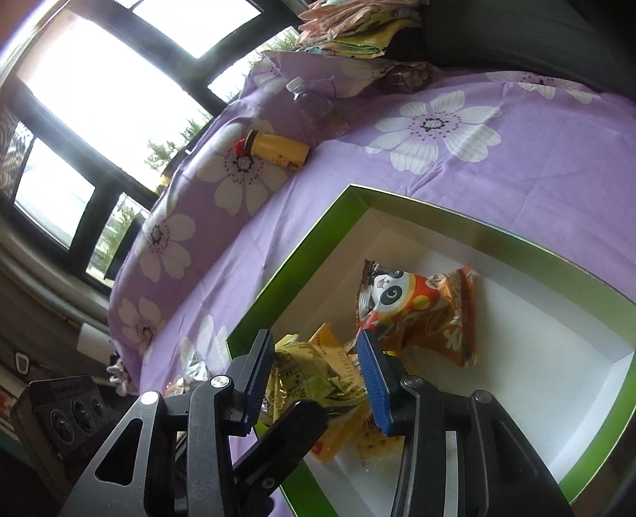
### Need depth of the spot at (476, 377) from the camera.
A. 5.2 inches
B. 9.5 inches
A

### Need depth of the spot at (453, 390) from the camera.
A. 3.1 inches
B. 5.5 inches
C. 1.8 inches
B

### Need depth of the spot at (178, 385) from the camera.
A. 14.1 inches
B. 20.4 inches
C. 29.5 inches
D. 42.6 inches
A

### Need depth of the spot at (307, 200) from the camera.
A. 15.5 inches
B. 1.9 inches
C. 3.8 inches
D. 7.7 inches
A

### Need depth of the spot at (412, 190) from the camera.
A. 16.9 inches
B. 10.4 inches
B

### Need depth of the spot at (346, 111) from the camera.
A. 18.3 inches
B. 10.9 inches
A

